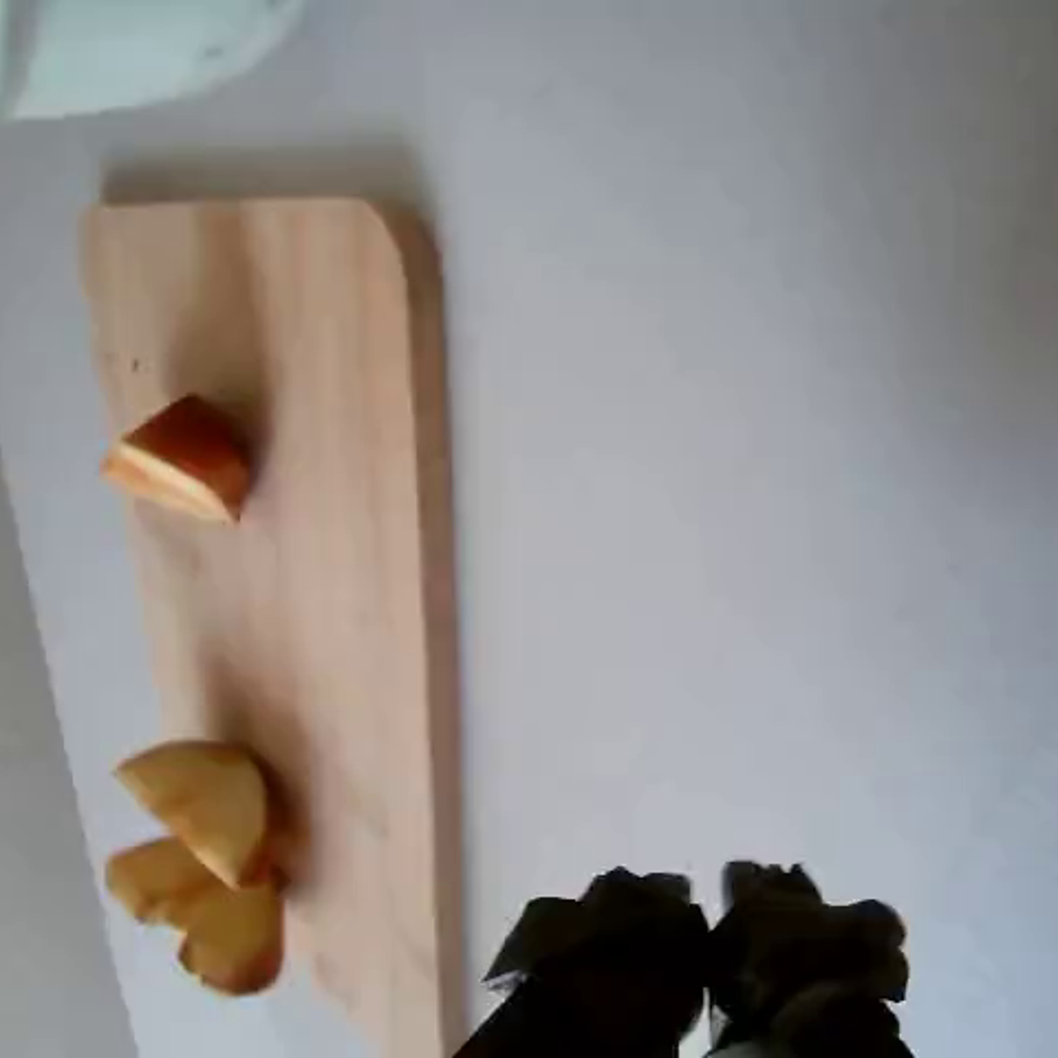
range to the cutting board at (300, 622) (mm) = 218
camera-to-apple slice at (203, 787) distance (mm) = 248
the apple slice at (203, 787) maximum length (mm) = 48
